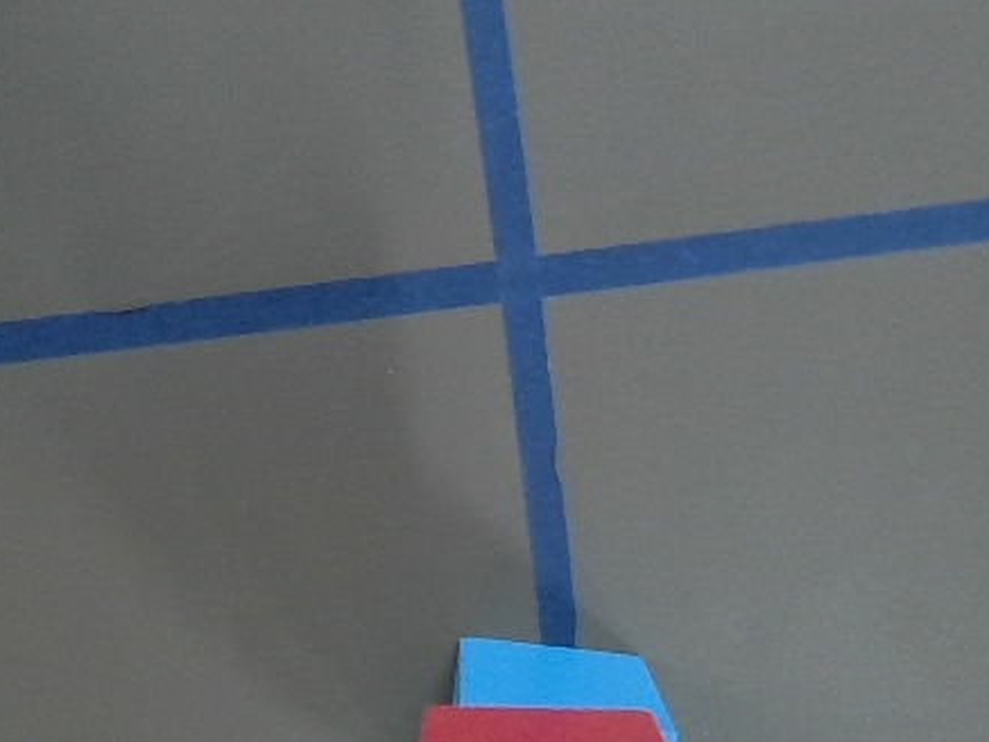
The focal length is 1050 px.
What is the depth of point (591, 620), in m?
0.274
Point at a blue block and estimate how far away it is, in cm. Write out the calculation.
Location: (501, 675)
Endpoints: (458, 659), (665, 708)
Size in pixels = sqrt((665 - 458)^2 + (708 - 659)^2) = 213 px
Physical size: about 5.1 cm
Distance from the camera = focal length * physical size / size in pixels = 1050 * 5.1 / 213 = 25.1 cm
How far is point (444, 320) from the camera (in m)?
0.257
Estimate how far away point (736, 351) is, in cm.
26.1
